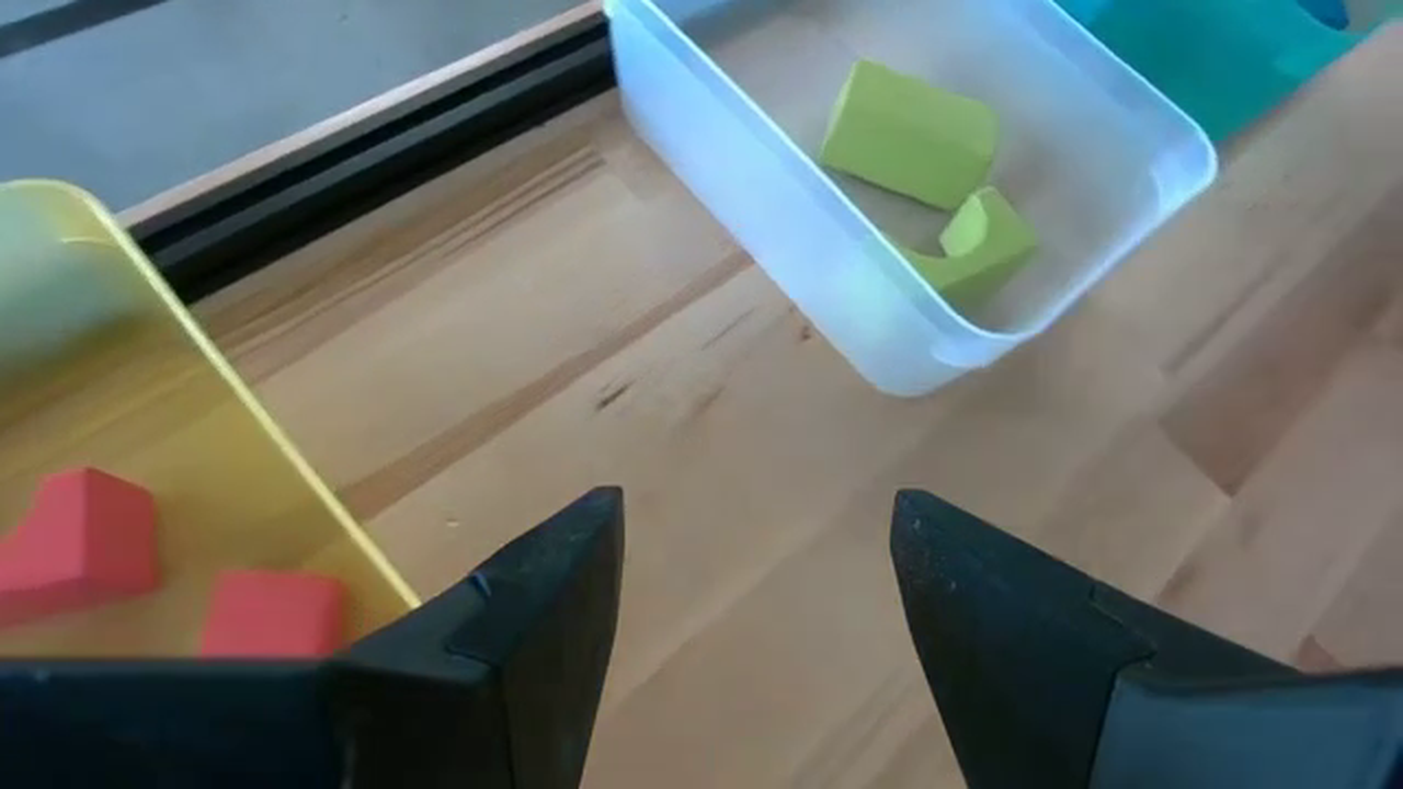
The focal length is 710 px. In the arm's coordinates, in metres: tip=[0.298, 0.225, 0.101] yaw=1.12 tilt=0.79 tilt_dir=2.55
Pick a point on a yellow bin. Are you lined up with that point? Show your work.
Yellow bin: pixel (128, 404)
Spot straight below the gripper: (690, 623)
Offset right in the picture ≈ -0.172 m
Offset up in the picture ≈ 0.060 m
Picture right, in the arm's axes = (cos(yaw), sin(yaw)) = (cos(1.12), sin(1.12)) = (0.436, 0.900)
Picture up, in the arm's axes = (-sin(yaw), cos(yaw)) = (-0.900, 0.436)
Move = offset right * picture right + offset up * picture up = -0.172 * (0.436, 0.900) + 0.060 * (-0.900, 0.436) = (-0.129, -0.129) m
Goal = tip + move = (0.298, 0.225) + (-0.129, -0.129) = (0.169, 0.096) m
Distance to move = sqrt((-0.129)^2 + (-0.129)^2) = 0.182 m
Lined up (within 0.02 m)? 0.182 >= 0.02, so no
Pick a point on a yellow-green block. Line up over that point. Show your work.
Yellow-green block: pixel (913, 134)
Spot straight below the gripper: (690, 623)
Offset right in the picture ≈ 0.079 m
Offset up in the picture ≈ 0.172 m
Picture right, in the arm's axes = (cos(yaw), sin(yaw)) = (cos(1.12), sin(1.12)) = (0.436, 0.900)
Picture up, in the arm's axes = (-sin(yaw), cos(yaw)) = (-0.900, 0.436)
Move = offset right * picture right + offset up * picture up = 0.079 * (0.436, 0.900) + 0.172 * (-0.900, 0.436) = (-0.120, 0.146) m
Goal = tip + move = (0.298, 0.225) + (-0.120, 0.146) = (0.178, 0.371) m
Distance to move = sqrt((-0.120)^2 + 0.146^2) = 0.189 m
Lined up before the move (within 0.02 m)? 0.189 >= 0.02, so no
